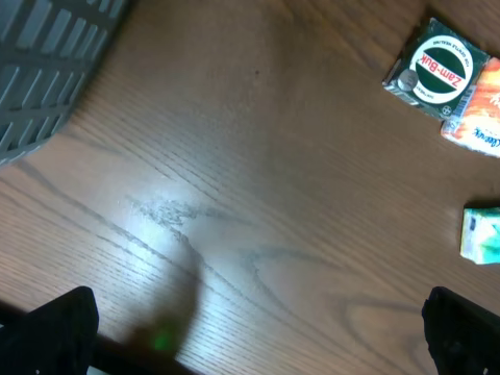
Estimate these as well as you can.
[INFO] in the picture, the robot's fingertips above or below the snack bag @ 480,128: below
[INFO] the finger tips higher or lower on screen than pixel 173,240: lower
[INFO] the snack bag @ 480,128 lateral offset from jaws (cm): right by 19.6
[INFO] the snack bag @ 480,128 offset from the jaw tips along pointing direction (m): 0.217
